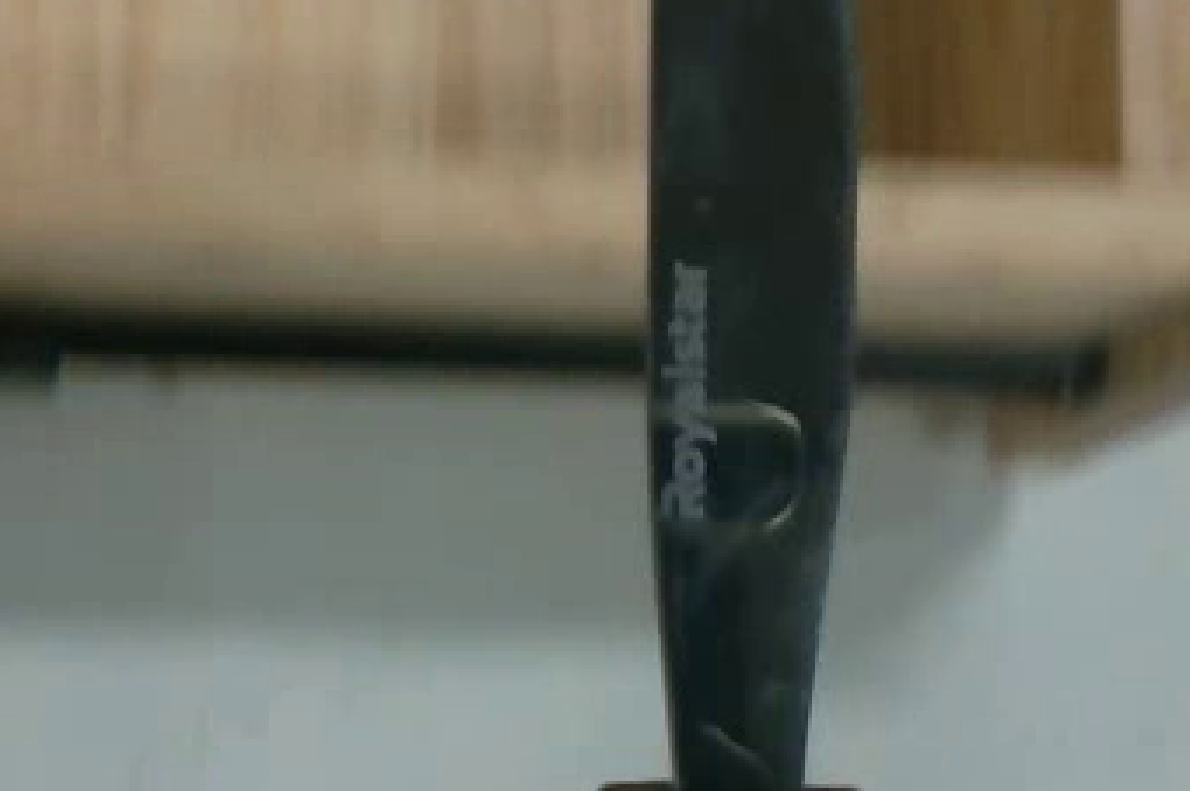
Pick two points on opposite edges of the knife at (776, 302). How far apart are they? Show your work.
True size ≈ 1.6 cm
Endpoints: (652, 302), (855, 302)
Size in the image = 855 - 652 = 203 px
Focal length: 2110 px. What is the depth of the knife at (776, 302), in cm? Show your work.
Distance from the camera = focal length · true size / size in the image = 2110 · 1.6 / 203 = 16.6 cm
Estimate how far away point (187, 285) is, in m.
0.34
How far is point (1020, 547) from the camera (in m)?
0.44
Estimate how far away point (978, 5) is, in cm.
40.0
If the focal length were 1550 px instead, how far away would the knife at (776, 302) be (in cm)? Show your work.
Distance from the camera = focal length · true size / size in the image = 1550 · 1.6 / 203 = 12.2 cm
